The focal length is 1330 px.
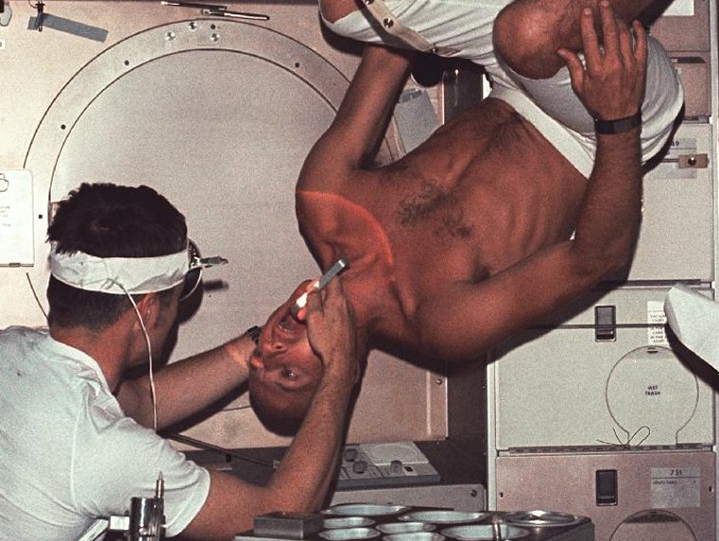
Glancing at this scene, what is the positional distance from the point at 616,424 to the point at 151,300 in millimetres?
1510

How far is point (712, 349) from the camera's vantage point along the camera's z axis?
129 inches

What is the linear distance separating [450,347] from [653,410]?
664 millimetres

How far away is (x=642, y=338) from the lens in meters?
3.68

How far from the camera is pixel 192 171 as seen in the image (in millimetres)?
3986

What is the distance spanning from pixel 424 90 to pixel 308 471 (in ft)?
6.21

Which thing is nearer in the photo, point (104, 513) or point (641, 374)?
point (104, 513)

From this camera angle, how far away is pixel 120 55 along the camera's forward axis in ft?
12.9

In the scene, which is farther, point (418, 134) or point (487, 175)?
point (418, 134)

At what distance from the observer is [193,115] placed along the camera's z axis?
398cm

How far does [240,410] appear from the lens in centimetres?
406

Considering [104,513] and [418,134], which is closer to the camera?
[104,513]

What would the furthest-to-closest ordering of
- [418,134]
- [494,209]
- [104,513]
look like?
1. [418,134]
2. [494,209]
3. [104,513]

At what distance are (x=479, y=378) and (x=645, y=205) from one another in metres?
0.67

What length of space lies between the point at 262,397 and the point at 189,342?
544mm

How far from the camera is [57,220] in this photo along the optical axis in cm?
271

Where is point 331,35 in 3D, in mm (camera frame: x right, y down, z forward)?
(-88, -728, 4107)

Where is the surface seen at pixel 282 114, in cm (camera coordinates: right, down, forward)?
(-24, -48, 406)

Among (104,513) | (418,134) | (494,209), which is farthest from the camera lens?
(418,134)

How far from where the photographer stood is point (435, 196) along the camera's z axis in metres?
3.49

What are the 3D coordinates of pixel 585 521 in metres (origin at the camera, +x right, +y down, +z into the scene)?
(0.38, 0.42, 2.23)

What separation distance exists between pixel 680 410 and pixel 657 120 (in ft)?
2.85

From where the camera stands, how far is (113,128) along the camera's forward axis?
3932 mm
